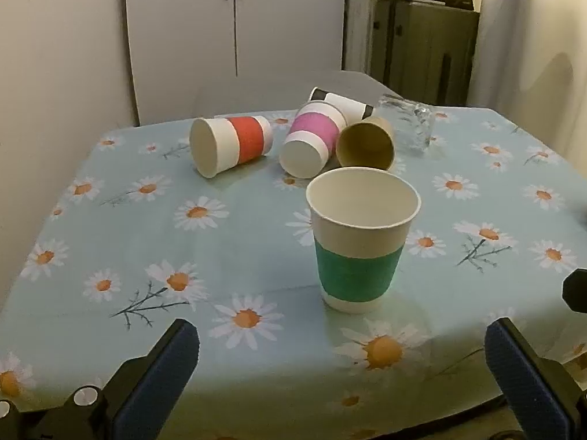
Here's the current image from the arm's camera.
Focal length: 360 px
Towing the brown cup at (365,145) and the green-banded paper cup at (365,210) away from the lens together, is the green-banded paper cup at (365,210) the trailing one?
yes
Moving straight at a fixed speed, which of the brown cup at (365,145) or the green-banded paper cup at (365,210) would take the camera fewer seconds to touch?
the green-banded paper cup
